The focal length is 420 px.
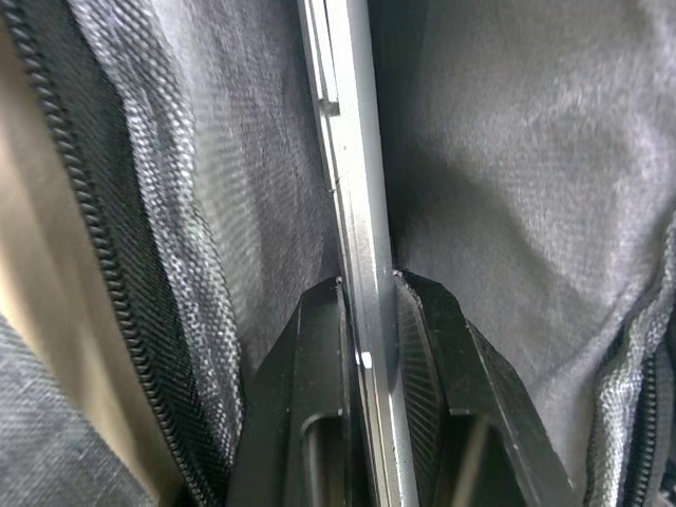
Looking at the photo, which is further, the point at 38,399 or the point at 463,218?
the point at 463,218

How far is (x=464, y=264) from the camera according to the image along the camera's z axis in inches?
3.99

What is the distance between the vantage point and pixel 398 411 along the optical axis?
9.4 centimetres

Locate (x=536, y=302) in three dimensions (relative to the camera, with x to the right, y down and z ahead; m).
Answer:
(0.042, 0.011, 0.087)

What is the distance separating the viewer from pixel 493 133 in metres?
0.082

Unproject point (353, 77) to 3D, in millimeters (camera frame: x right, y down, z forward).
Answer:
(3, -31, 74)

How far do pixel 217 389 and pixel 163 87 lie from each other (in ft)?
0.170

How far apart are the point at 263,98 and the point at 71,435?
7.5 centimetres

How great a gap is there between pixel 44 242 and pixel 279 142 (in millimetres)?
54

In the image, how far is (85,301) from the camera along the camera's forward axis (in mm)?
70

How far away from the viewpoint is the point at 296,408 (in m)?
0.061

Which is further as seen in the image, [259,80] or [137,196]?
[259,80]

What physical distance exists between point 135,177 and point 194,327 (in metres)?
0.027

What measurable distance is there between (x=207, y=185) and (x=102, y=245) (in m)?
0.019

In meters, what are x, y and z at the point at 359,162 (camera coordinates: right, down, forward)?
(0.004, -0.017, 0.078)

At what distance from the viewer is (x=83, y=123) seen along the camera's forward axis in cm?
6.0

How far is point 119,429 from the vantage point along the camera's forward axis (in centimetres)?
7.4

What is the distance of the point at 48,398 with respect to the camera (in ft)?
0.218

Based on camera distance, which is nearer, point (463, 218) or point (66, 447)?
point (66, 447)

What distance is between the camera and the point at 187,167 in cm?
6.5
